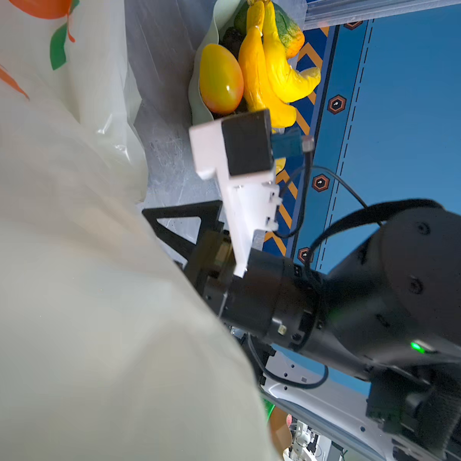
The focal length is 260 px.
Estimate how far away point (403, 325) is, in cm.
10.7
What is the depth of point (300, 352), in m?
0.174
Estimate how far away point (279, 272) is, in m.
0.183
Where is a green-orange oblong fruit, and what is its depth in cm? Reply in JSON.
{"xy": [219, 79], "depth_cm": 26.4}
